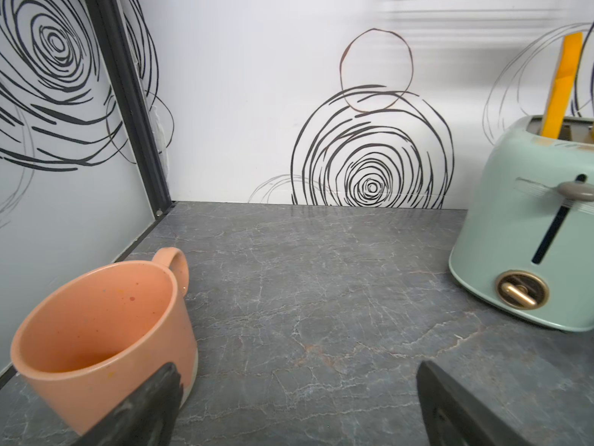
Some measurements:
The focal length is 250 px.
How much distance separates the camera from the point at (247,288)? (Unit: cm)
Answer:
30.5 cm.
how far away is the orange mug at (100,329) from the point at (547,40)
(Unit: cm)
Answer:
65.3 cm.
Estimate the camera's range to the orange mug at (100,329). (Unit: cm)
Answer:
19.7 cm.
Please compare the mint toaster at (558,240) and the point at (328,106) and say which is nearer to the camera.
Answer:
The mint toaster at (558,240).
